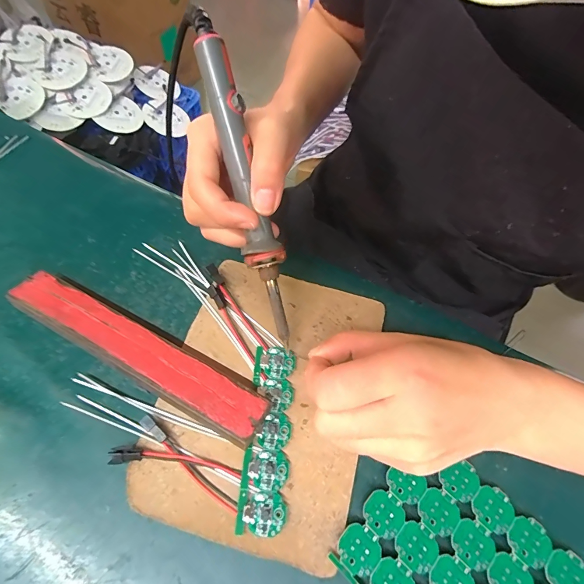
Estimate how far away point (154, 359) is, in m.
0.219
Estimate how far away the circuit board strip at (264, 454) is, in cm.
21.7
